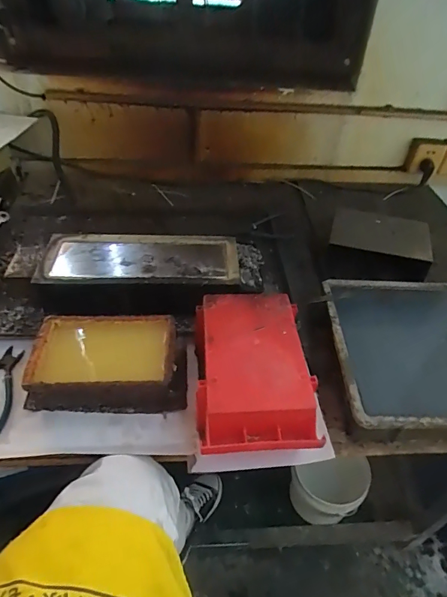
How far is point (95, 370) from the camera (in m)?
0.59
